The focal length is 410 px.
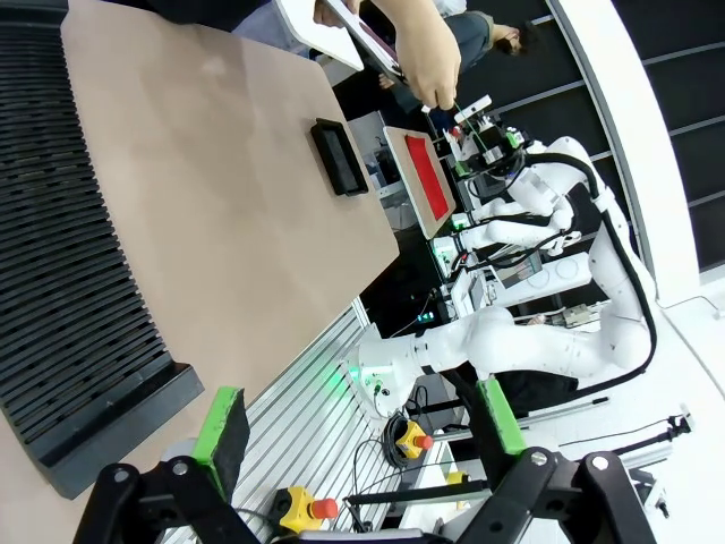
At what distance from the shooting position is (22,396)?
0.730 feet

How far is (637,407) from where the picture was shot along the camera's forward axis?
2718 millimetres

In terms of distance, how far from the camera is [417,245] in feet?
6.83

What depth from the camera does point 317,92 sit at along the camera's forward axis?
965 millimetres

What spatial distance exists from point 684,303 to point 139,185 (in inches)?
206.96

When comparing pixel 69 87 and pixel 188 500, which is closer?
pixel 188 500

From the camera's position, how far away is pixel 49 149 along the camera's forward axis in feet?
0.96

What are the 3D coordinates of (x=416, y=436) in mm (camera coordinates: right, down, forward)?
(150, 437, 1067)

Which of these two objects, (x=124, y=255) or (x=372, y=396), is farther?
(x=372, y=396)

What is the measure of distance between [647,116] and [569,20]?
1385mm

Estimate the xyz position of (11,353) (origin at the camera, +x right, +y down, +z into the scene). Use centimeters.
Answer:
(-26.6, 5.7, 22.5)

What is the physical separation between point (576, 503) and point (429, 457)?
117.4cm

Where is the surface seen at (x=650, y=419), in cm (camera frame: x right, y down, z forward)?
(223.3, 109.5, 248.0)

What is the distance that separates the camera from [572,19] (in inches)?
138.33

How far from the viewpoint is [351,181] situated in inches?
38.09

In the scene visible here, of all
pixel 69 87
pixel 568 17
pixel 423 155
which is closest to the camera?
pixel 69 87

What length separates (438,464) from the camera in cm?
113.0

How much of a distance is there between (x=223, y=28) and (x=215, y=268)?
50.9 cm

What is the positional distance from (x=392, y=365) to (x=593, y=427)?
2.76 meters

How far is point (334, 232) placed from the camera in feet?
2.73

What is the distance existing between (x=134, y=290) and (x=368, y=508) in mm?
768

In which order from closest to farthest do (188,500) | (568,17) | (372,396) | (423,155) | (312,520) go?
(188,500)
(312,520)
(372,396)
(423,155)
(568,17)
